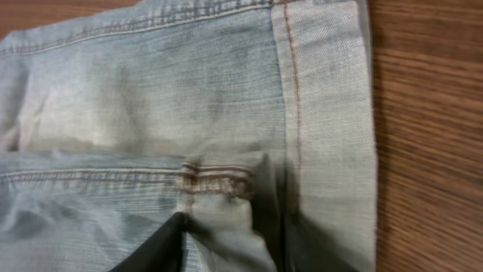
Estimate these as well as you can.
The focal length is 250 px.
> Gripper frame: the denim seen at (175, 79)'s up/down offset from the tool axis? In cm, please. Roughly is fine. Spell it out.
up: four centimetres
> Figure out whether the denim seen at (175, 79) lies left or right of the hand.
left
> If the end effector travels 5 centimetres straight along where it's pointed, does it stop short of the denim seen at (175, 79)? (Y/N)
Y
